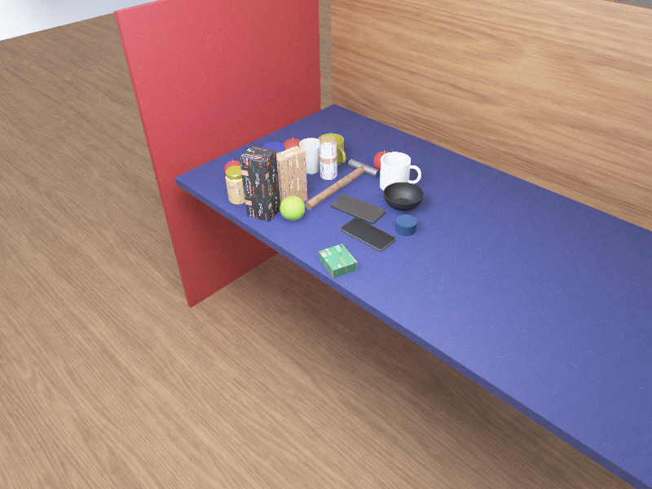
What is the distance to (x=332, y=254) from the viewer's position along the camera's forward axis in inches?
53.90

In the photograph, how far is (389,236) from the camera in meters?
1.453

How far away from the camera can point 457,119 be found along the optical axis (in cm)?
174.6

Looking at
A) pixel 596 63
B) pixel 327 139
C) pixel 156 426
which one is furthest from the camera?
pixel 156 426

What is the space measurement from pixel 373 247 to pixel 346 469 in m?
0.719

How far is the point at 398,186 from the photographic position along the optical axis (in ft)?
5.247

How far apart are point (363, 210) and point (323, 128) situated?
543 mm

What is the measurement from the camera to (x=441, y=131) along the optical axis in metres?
1.816

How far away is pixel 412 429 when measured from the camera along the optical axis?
1.746 metres

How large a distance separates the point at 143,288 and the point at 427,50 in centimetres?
147.6

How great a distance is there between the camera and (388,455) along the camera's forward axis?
167.7cm

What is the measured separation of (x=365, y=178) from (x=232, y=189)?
422 mm

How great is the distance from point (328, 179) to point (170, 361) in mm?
907

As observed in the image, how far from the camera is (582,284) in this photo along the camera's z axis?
1310 millimetres

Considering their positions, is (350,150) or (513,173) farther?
(350,150)

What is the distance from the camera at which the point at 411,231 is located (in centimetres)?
146.0

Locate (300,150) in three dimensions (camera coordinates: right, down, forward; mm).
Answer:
(-72, -264, 1505)

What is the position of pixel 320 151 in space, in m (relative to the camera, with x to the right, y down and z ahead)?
(-0.016, -0.284, 1.634)

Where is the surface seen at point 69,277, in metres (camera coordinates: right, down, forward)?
(-1.117, 0.144, 2.336)

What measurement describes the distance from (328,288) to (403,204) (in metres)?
0.832

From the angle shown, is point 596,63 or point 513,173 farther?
point 513,173

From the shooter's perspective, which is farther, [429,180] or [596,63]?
[429,180]

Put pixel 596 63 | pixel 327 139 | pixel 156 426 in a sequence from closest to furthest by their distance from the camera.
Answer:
pixel 596 63, pixel 327 139, pixel 156 426
